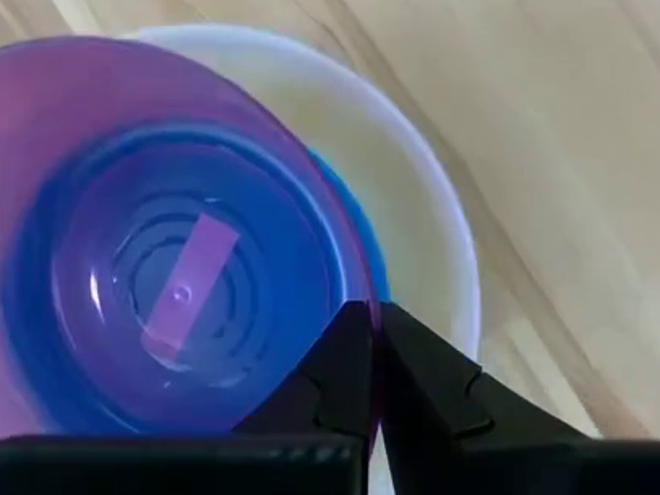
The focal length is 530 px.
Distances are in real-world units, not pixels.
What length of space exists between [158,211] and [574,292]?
159mm

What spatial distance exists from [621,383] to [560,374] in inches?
0.94

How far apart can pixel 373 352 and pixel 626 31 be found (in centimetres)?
18.6

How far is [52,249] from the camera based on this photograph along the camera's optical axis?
134mm

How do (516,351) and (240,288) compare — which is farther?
(516,351)

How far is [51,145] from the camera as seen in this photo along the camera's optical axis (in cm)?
12.6

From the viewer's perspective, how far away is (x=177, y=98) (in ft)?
0.399

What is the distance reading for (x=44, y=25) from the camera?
0.219 m

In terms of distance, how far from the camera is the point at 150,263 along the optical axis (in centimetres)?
13.4

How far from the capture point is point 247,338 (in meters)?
0.134

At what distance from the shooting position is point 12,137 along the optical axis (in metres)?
0.123

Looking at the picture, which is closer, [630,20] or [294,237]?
[294,237]

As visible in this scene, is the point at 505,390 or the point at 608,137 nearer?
the point at 505,390

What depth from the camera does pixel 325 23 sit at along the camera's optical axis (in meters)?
0.210

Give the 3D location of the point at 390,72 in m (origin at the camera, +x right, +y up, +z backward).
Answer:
(0.024, 0.070, -0.208)

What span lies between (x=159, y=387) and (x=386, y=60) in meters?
0.148

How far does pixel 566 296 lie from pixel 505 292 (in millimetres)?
24

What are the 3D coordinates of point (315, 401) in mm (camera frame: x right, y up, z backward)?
(-2, -19, -66)

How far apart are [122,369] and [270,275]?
0.046 metres

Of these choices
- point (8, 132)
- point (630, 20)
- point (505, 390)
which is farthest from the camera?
point (630, 20)

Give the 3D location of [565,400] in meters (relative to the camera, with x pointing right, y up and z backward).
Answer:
(0.092, -0.060, -0.206)

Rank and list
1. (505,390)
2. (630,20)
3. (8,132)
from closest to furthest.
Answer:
(505,390)
(8,132)
(630,20)

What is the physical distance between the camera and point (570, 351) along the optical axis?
20.6cm
